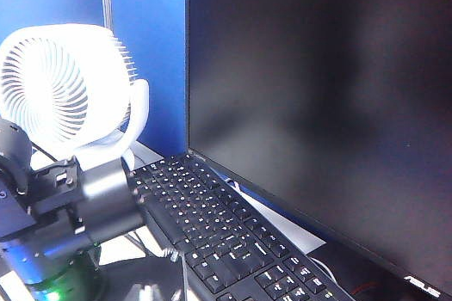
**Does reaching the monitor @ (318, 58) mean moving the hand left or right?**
right

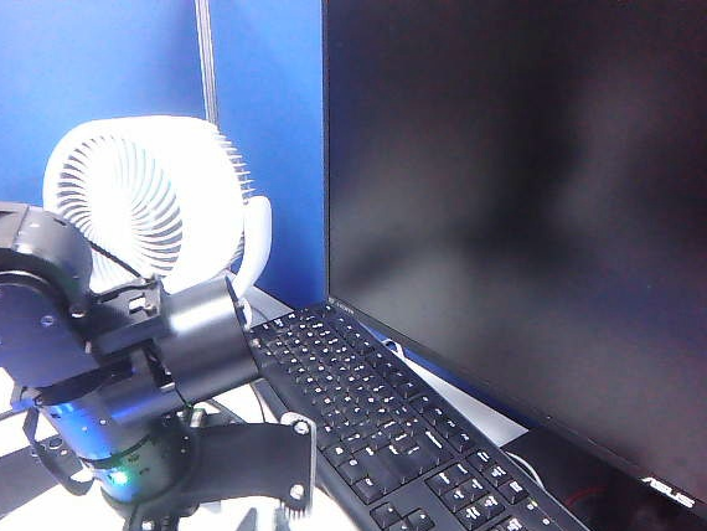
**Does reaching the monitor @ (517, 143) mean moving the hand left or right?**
right

